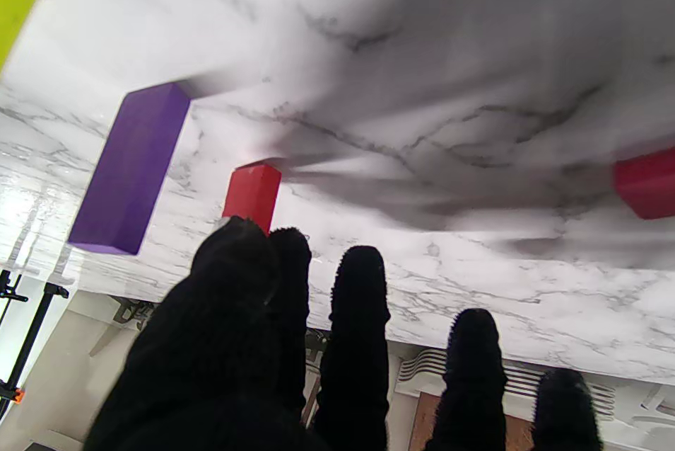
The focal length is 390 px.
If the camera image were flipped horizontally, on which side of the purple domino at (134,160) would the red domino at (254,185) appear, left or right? left
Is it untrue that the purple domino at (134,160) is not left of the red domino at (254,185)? yes
